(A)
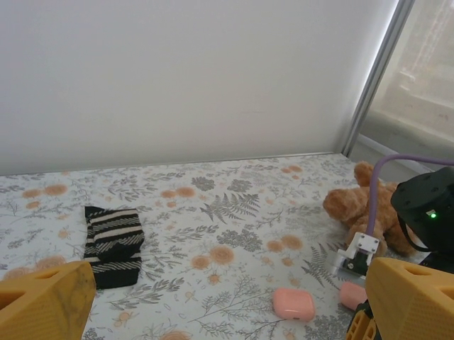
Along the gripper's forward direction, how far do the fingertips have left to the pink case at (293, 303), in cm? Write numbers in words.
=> Twenty-one centimetres
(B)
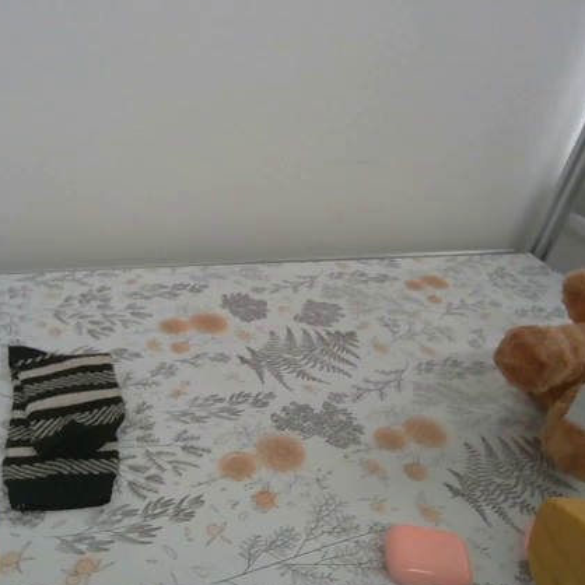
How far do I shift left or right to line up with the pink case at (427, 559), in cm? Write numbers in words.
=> Right by twelve centimetres
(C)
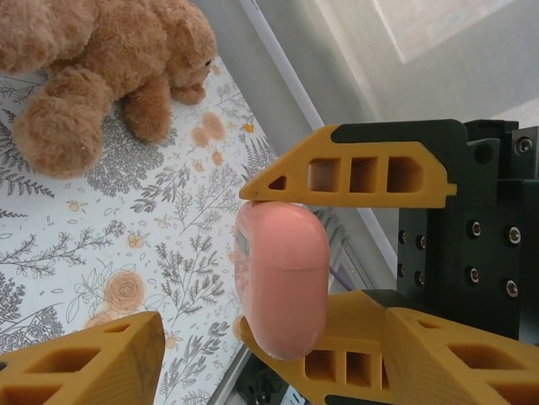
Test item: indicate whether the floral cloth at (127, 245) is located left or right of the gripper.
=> Left
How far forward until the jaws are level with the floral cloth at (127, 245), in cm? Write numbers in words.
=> Twenty-two centimetres
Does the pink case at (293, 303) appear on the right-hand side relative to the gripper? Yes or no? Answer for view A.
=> Yes
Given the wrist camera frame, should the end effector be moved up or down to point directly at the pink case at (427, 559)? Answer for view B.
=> Down
